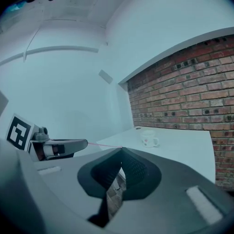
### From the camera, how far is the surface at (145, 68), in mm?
656

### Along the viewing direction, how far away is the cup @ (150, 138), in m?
0.371

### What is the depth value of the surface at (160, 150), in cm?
32.8

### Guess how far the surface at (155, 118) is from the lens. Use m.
0.687

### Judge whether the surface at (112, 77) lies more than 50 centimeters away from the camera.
yep

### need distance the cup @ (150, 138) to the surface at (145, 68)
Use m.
0.754

